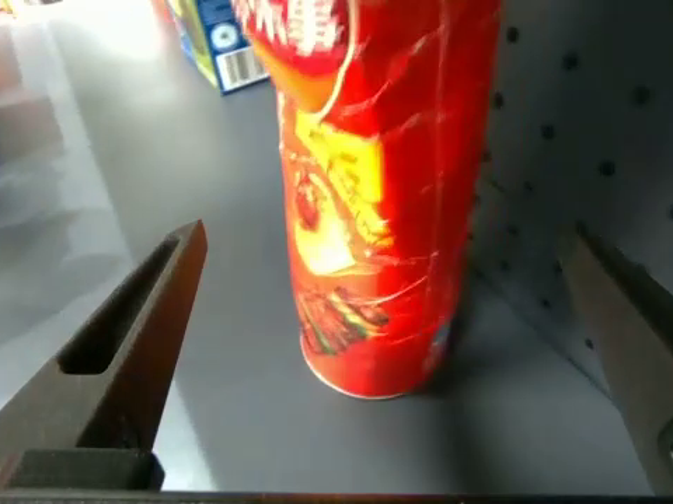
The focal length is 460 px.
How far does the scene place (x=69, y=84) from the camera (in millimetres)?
409

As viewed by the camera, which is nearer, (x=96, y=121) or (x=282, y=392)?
(x=282, y=392)

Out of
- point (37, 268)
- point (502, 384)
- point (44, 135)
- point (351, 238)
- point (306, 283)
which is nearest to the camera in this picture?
point (351, 238)

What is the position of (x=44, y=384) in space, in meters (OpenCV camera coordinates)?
(-0.046, 0.021, 0.076)

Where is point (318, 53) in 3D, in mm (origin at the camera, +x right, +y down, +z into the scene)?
(-3, -41, 97)

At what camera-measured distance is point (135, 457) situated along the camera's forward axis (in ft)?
0.216

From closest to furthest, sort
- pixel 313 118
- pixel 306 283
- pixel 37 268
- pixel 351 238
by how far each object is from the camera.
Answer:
pixel 313 118 < pixel 351 238 < pixel 306 283 < pixel 37 268

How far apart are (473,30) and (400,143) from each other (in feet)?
0.092

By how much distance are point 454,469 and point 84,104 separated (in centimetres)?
38.4

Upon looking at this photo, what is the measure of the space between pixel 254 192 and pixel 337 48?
8.40 inches

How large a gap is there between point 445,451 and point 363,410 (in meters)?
0.038

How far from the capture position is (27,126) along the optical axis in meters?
0.369

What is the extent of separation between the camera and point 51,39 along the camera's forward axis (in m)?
0.472

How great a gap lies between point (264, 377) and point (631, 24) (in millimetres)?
189

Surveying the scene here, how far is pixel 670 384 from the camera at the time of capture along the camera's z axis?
0.078 meters

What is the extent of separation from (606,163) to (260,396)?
166mm

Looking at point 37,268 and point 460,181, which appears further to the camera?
point 37,268

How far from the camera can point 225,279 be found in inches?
10.08

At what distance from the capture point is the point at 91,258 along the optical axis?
0.272m

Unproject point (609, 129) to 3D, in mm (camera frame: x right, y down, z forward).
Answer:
(80, -36, 133)

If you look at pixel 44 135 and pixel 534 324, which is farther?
pixel 44 135

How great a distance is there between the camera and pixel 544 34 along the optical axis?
0.136 metres

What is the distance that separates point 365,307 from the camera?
0.151 meters
